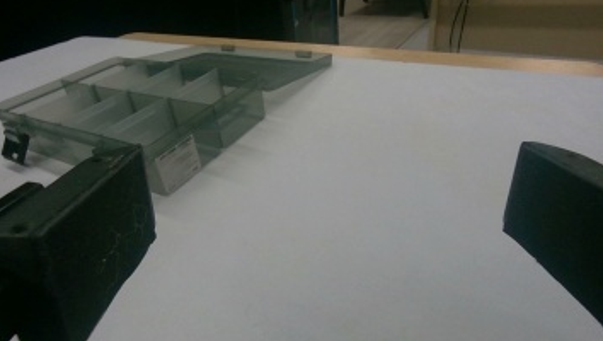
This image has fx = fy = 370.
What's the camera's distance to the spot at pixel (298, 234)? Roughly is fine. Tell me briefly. About 21 centimetres.
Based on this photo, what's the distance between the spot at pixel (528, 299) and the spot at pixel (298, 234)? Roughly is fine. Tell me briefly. 12 centimetres
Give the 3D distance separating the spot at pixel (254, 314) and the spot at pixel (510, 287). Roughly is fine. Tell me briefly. Estimated: 12 centimetres.
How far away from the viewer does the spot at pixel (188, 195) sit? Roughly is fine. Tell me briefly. Looks like 25 centimetres.
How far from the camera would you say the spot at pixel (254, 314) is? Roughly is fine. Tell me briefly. I'd say 17 centimetres.
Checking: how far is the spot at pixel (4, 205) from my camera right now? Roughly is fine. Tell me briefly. Its depth is about 25 centimetres.
